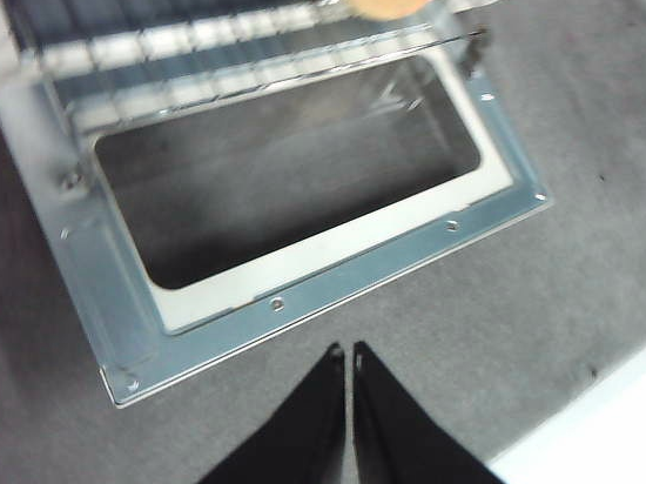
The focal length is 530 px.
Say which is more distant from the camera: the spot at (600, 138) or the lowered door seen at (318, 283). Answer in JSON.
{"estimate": "spot at (600, 138)"}

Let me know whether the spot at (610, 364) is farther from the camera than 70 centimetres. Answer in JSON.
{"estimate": false}

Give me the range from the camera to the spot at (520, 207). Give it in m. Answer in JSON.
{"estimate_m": 0.351}

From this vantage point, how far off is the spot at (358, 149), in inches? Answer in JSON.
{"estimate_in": 14.5}

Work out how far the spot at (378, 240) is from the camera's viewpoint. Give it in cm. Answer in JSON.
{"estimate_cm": 31.1}

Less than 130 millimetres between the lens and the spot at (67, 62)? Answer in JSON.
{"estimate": false}

